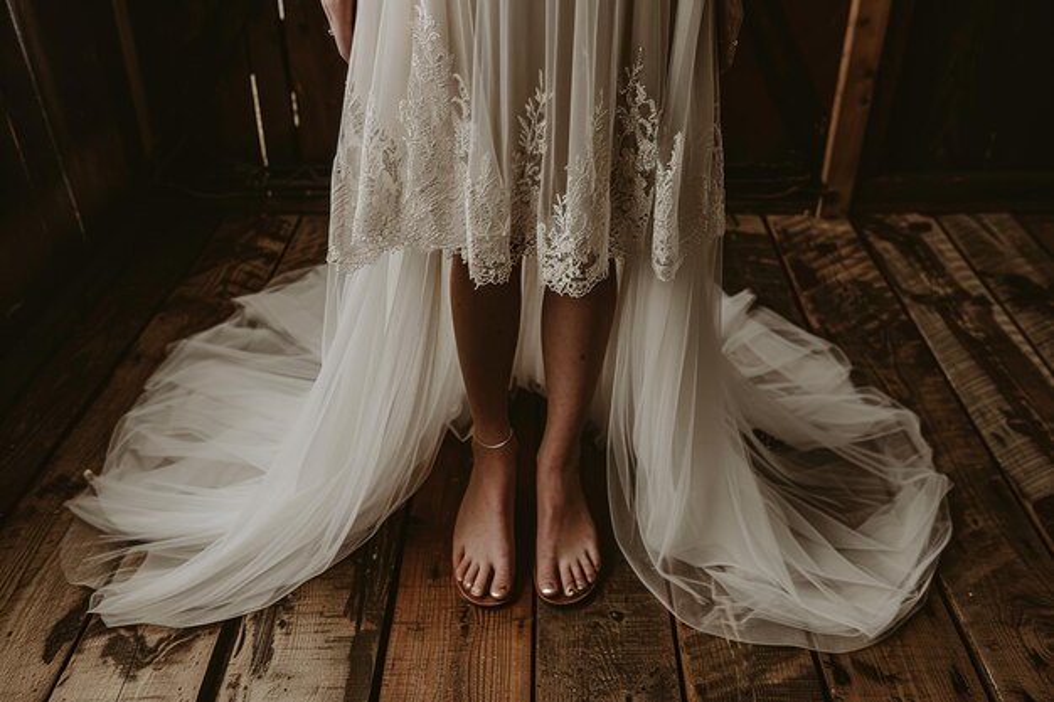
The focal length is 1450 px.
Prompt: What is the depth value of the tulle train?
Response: About 224 cm from the camera.

